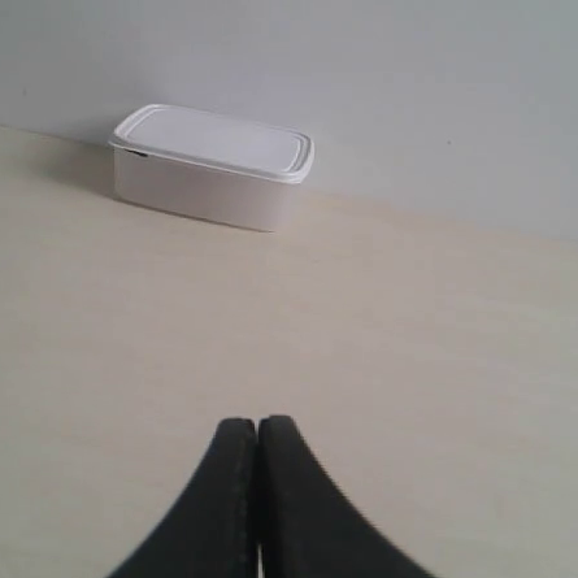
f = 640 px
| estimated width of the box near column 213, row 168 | 17.4 centimetres |
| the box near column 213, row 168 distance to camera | 58.0 centimetres |
